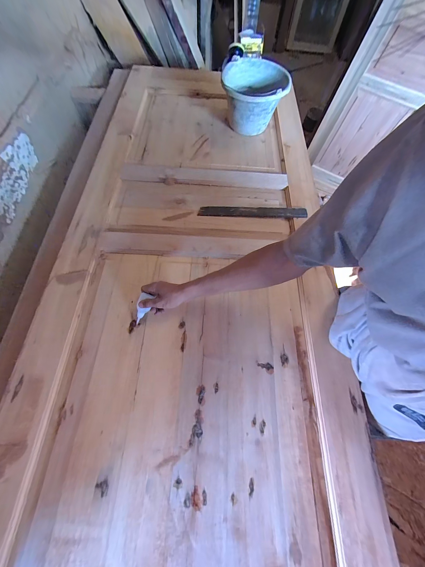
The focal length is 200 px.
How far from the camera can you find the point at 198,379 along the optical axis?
1.598 ft

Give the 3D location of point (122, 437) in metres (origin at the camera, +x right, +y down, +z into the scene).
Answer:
(-0.191, 0.329, 0.437)

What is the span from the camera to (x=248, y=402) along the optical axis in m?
0.476

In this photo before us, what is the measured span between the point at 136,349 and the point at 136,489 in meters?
0.267

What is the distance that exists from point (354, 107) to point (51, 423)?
2316mm

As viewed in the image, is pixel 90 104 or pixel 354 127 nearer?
pixel 90 104

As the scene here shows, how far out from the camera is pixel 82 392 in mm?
470

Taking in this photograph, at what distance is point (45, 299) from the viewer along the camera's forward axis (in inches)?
21.41

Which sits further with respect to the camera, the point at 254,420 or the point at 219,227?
the point at 219,227

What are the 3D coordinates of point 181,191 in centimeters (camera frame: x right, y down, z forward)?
(-11.0, -33.0, 73.5)

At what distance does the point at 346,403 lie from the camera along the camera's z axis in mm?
474

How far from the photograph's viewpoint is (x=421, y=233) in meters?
0.211

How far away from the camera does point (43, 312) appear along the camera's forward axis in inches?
20.89

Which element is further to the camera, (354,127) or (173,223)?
(354,127)

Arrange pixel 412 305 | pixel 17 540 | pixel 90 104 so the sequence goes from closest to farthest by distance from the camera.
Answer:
pixel 412 305 < pixel 17 540 < pixel 90 104

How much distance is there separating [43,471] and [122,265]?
0.481m

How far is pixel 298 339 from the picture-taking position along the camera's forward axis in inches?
21.24

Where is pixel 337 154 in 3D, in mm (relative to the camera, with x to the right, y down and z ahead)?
(1032, -1065, 1696)

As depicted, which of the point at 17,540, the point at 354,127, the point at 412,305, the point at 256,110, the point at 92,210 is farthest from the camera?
the point at 354,127

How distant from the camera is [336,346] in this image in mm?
519

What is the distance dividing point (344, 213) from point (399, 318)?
0.597 feet

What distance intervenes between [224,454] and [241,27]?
7.589 ft

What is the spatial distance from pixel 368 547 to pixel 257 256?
581 mm
